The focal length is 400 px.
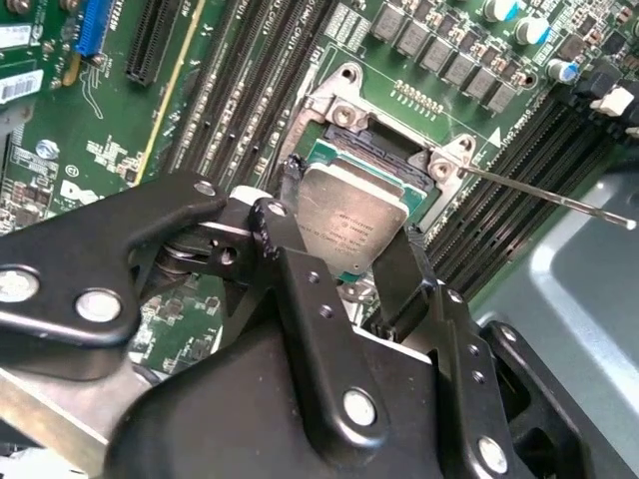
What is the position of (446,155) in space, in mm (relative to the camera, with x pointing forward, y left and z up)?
(160, -52, 33)

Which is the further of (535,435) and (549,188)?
(549,188)

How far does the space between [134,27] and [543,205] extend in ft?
0.592

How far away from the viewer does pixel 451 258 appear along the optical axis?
18.9 centimetres

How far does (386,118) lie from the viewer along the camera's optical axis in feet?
0.496

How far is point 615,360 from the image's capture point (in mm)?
140

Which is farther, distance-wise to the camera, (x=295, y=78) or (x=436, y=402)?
(x=295, y=78)

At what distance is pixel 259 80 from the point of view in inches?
5.75

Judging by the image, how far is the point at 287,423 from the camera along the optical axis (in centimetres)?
6.2

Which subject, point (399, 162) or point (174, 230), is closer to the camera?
point (174, 230)

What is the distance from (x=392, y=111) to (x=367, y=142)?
1.5 cm

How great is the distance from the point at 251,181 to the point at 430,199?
0.258ft

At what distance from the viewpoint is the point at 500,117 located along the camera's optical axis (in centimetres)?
15.7

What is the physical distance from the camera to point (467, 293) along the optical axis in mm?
200

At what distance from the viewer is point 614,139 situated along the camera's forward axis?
0.154 m

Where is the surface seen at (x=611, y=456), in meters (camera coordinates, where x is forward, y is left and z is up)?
(0.085, -0.064, -0.048)

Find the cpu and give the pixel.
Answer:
(351,214)

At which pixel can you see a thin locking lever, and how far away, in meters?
[549, 196], 0.120 meters

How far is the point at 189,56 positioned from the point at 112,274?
104 millimetres
